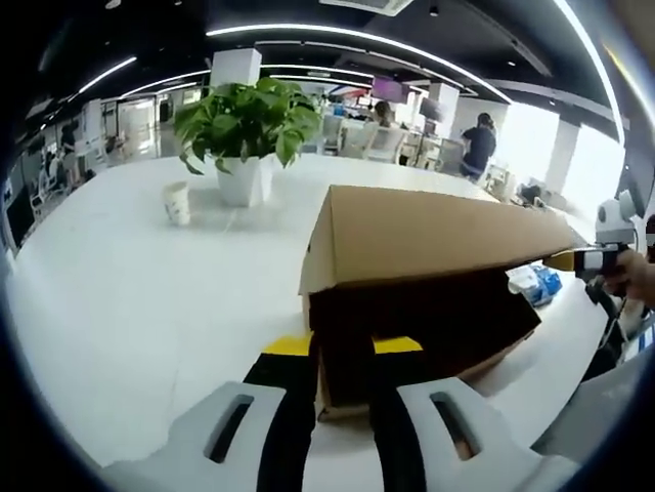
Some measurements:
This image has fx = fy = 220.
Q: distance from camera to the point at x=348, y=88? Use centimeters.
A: 544cm
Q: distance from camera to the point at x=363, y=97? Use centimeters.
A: 547cm
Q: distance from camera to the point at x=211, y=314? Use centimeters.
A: 25cm
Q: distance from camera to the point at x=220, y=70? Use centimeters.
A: 333cm
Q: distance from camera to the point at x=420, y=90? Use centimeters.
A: 515cm
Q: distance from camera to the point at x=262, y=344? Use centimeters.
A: 23cm
